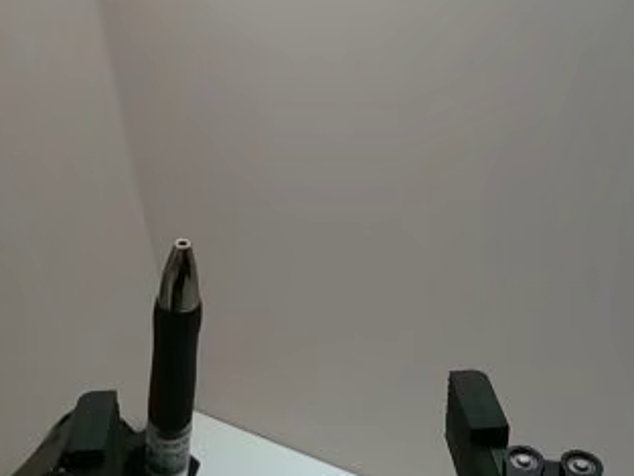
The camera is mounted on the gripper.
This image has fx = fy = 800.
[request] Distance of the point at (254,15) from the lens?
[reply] Estimated at 71.8cm.
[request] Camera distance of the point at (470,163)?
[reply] Somewhere near 59.5cm.
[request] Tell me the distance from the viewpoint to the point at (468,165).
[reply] The depth is 59.8cm.
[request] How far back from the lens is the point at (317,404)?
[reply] That's 84.8cm.
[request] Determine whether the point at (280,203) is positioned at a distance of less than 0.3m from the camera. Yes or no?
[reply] no
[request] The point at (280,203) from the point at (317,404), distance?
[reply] Roughly 21.9cm.
